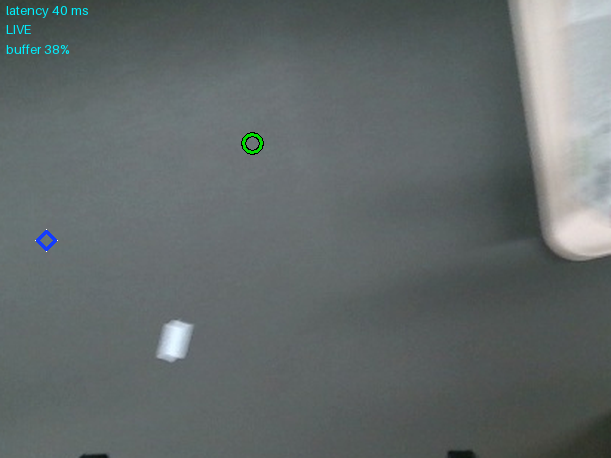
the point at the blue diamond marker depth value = 53.4 cm
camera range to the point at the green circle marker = 50.5 cm
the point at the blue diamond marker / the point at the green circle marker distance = 21.3 cm
